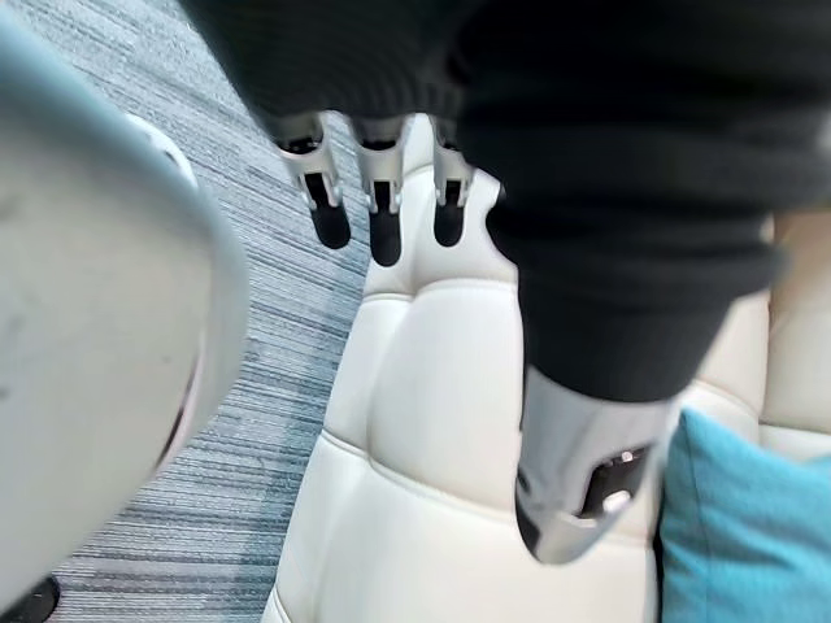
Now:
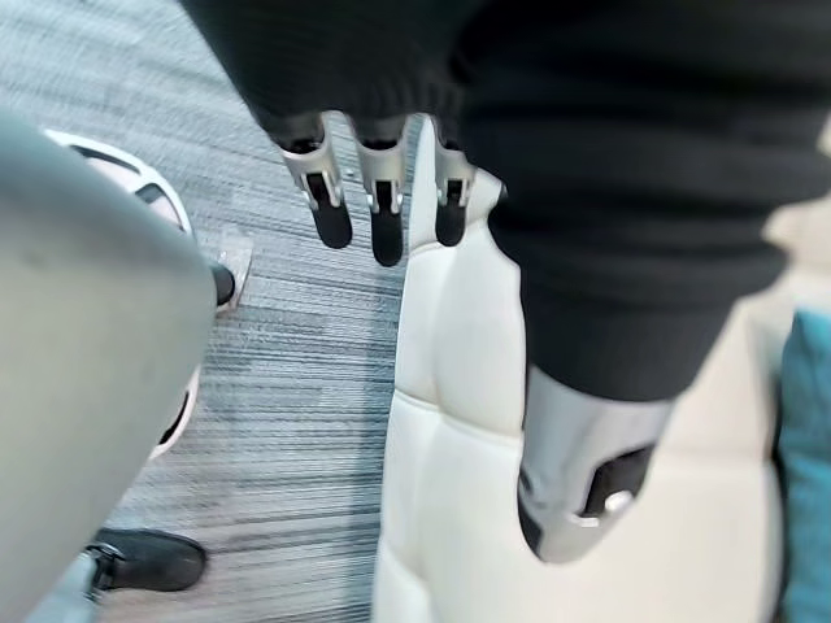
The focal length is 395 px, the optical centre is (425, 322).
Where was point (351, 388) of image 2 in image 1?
[273, 423]
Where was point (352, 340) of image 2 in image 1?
[286, 373]
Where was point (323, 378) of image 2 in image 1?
[246, 407]
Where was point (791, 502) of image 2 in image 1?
[665, 586]
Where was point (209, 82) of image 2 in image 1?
[196, 98]
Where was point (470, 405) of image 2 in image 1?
[400, 454]
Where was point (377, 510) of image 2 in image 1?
[270, 562]
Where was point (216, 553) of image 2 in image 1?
[72, 590]
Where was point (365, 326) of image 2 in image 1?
[302, 361]
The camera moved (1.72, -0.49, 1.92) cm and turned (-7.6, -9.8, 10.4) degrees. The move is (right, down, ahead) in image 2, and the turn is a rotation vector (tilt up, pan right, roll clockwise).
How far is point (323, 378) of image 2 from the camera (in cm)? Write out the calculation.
Same point in image 1: (246, 407)
Lens distortion: small
Corrected for the turn = (246, 407) rotated by (7.6, 9.8, -10.4) degrees = (337, 373)
Shift in x = 337 - 323 = 14 px
Pixels from centre = 337 - 425 = -88 px
Depth = (focal length * move right - pixels from centre * move ahead) / shift = (395 * 1.72 - (-88) * 1.92) / 14 = (679.4 - (-168.96)) / 14 = 848.36 / 14 = 60.6 cm
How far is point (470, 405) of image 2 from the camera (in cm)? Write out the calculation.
Same point in image 1: (400, 454)
Lens distortion: small
Corrected for the turn = (400, 454) rotated by (7.6, 9.8, -10.4) degrees = (486, 395)
Shift in x = 486 - 470 = 16 px
Pixels from centre = 486 - 425 = 61 px
Depth = (focal length * move right - pixels from centre * move ahead) / shift = (395 * 1.72 - 61 * 1.92) / 16 = (679.4 - 117.12) / 16 = 562.28 / 16 = 35.1 cm
